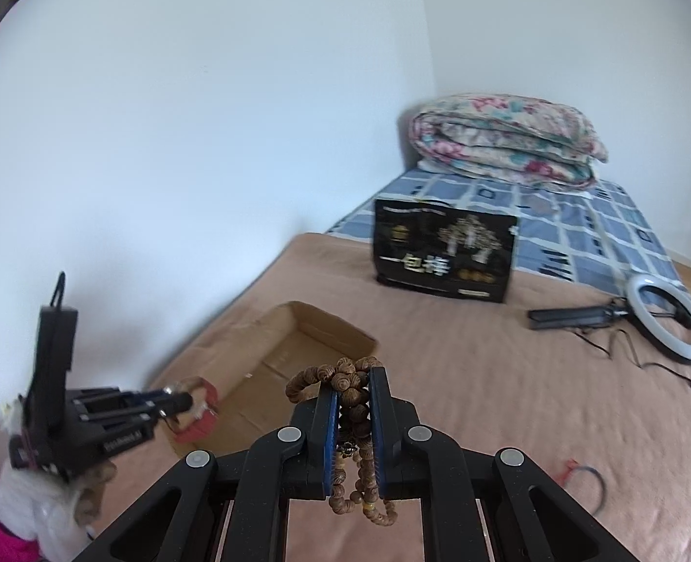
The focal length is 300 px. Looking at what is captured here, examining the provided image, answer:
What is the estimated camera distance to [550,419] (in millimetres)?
276

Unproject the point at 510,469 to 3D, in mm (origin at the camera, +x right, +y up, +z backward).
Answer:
(41, -46, -55)

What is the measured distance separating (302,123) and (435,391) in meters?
0.61

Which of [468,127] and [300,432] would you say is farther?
[468,127]

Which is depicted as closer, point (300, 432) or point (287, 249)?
point (300, 432)

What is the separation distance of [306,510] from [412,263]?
1.278ft

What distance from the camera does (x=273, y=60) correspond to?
49.2cm

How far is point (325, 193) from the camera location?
0.76 m

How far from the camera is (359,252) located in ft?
2.06

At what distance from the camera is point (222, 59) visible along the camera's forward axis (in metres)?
0.40

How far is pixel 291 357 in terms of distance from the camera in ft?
1.37

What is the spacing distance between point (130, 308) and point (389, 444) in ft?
1.55

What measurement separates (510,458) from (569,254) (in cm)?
70.2

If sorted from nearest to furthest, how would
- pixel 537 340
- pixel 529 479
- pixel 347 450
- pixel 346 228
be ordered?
pixel 529 479, pixel 347 450, pixel 537 340, pixel 346 228

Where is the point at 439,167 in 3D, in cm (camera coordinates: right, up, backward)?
(35.0, 43.0, -103.8)

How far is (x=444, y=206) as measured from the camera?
0.43 meters

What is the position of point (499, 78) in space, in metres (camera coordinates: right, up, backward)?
(0.717, 0.978, -1.044)

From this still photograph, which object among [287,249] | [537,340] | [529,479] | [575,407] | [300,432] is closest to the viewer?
[529,479]

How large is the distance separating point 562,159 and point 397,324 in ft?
2.92

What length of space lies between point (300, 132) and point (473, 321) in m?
0.54

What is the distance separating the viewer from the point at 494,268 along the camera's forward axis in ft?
1.40

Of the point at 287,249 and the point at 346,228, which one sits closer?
the point at 287,249

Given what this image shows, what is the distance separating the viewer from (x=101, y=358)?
0.34 meters
